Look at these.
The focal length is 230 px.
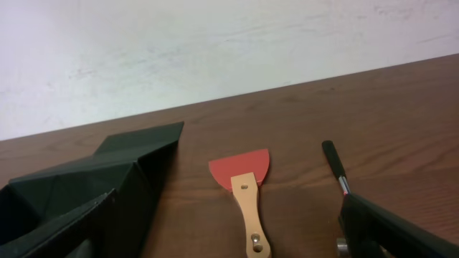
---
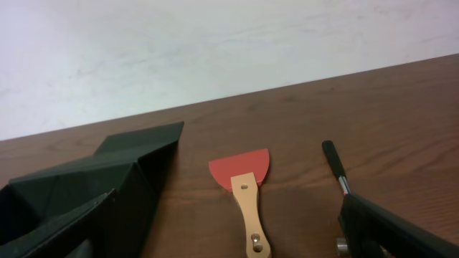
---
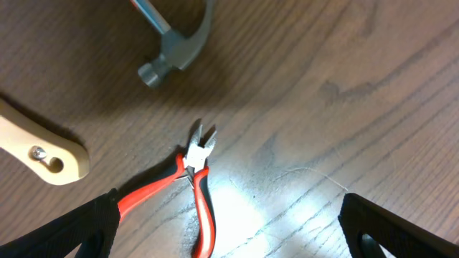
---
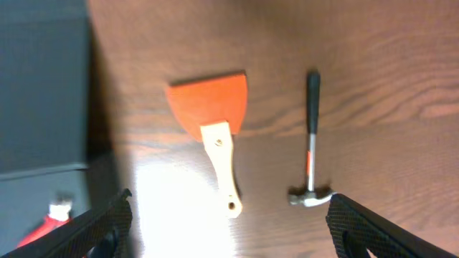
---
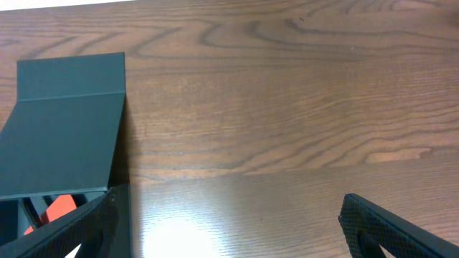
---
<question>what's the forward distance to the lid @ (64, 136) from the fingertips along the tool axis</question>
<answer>Around 0.269 m</answer>
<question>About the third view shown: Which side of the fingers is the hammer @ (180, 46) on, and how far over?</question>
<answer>Left: 0.029 m</answer>
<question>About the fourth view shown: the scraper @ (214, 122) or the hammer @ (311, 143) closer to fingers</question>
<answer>The scraper</answer>
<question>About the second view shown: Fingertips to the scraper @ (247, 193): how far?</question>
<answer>Around 0.217 m</answer>
